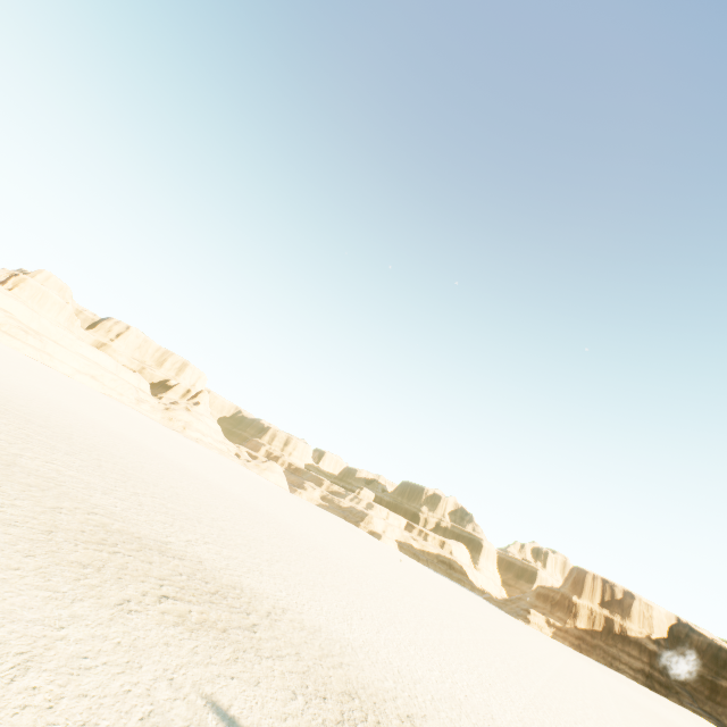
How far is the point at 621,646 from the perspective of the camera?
66.2 metres

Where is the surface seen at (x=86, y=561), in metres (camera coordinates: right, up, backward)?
(-4.85, -3.47, -6.37)

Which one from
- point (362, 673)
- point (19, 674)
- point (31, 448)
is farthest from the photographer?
point (31, 448)

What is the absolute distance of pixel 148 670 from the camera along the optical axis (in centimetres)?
454

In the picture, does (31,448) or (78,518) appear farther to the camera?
(31,448)

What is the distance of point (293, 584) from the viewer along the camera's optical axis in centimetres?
1199

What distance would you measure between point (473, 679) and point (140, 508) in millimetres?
12246

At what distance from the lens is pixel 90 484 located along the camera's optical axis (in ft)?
35.9

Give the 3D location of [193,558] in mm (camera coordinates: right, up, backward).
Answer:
(-4387, -5033, -9391)

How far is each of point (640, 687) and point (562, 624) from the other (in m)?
15.5

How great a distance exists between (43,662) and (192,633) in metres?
2.47

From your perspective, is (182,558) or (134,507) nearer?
(182,558)

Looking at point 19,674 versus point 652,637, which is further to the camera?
point 652,637

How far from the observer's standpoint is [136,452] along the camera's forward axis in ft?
74.1

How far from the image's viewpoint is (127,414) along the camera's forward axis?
6125cm

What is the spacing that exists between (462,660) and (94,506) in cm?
1417

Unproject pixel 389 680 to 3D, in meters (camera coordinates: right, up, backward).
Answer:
(0.58, -7.23, -8.28)

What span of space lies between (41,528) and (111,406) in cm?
6354

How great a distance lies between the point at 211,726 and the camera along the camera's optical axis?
13.8ft

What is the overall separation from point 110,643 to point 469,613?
125ft

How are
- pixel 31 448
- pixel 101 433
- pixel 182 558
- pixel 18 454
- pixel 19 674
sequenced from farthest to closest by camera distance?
pixel 101 433, pixel 31 448, pixel 18 454, pixel 182 558, pixel 19 674

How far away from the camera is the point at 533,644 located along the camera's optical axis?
126 feet

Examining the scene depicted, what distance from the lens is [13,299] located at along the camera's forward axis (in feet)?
229
